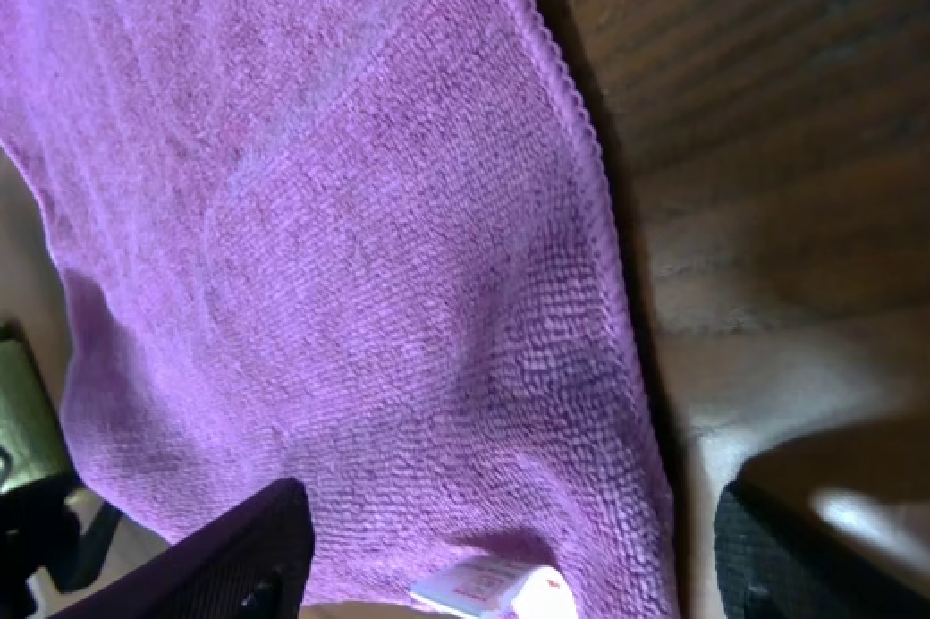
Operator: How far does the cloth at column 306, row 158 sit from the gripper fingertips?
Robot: 0.093 meters
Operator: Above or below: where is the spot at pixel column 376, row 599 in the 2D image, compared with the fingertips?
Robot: below
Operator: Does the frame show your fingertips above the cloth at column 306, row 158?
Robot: no
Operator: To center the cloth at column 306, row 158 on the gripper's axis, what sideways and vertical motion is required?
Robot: left by 0.047 meters, up by 0.048 meters
